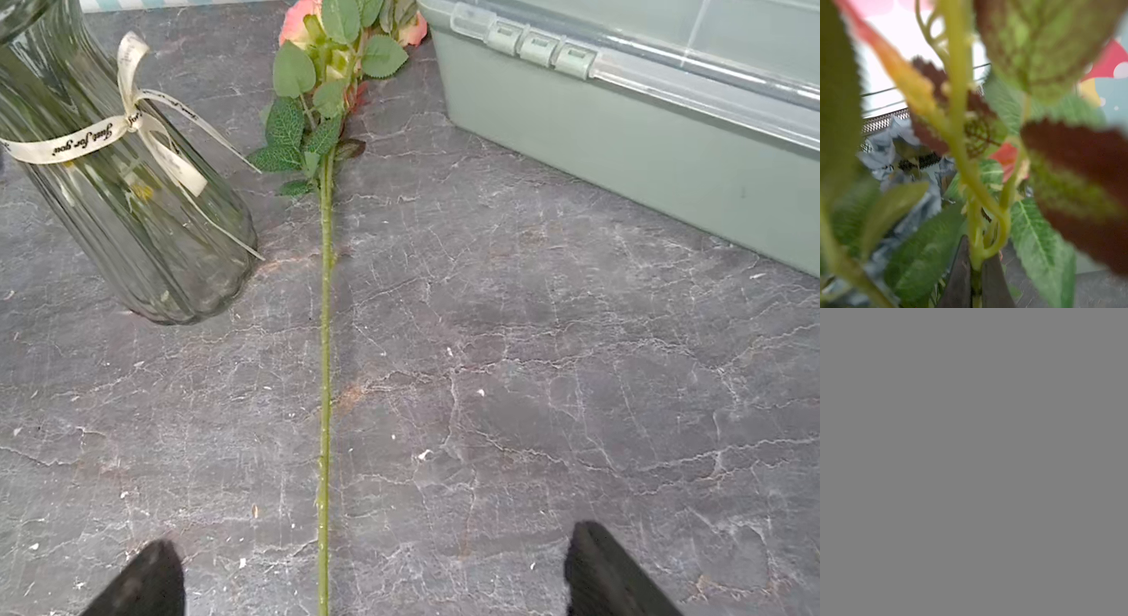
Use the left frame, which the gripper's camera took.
> Alignment to the lidded plastic box at pixel <757, 77>, two components please: lateral and vertical.
Jog 17.5 cm to the right and 6.2 cm up.
> How far forward is the lidded plastic box at pixel <757, 77>, measured from the fingertips along where the gripper points?
That'd be 18.6 cm.
